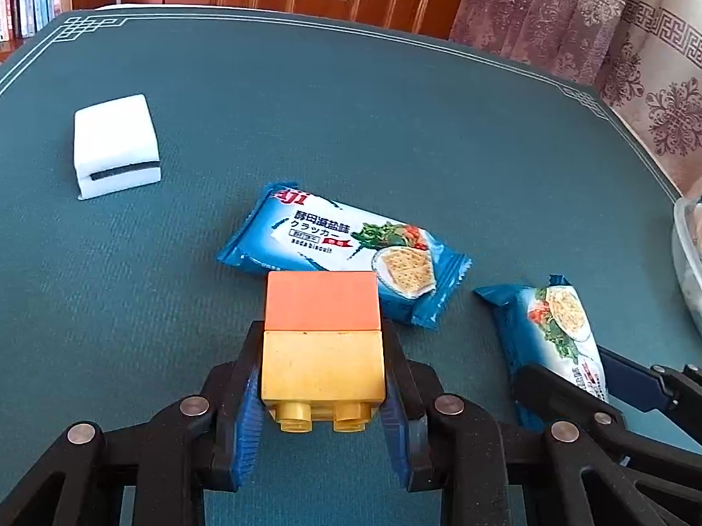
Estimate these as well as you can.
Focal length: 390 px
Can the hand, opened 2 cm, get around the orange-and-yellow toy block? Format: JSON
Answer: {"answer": false}
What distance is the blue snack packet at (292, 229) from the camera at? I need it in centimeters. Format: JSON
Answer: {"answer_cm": 16.3}
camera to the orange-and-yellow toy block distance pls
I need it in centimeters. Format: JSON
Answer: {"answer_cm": 9.4}
